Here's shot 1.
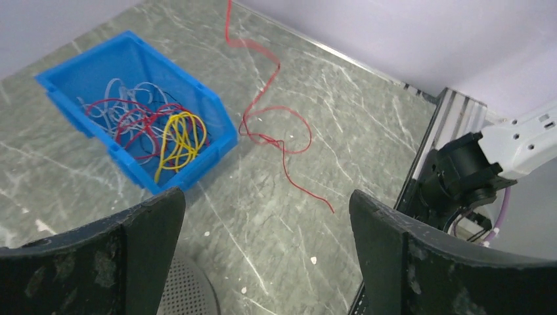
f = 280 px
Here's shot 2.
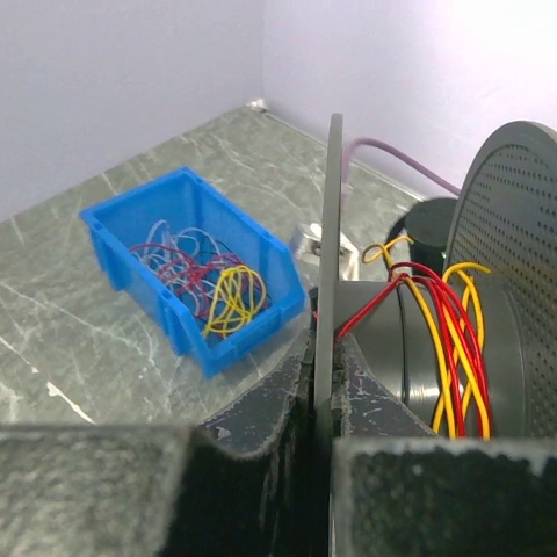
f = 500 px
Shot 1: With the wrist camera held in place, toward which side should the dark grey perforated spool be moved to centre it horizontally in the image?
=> Right
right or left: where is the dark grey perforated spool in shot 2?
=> Right
